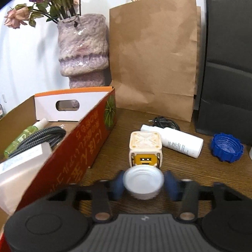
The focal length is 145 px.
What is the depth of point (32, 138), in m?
0.118
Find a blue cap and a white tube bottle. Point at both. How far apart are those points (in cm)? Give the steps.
Blue cap: pixel (226, 147), depth ≈ 20.0 cm
White tube bottle: pixel (180, 143), depth ≈ 19.4 cm
Gap across the image ≈ 7.8 cm
Depth gap = 20.0 − 19.4 = 0.6 cm
Distance = √(gap across the image² + depth gap²) = √(7.8² + 0.6²) = 7.8 cm
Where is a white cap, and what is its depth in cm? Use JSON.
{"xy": [143, 179], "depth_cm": 12.6}
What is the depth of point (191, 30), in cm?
20.5
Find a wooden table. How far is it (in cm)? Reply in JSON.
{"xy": [232, 179], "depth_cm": 16.4}
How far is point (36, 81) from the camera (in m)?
0.521
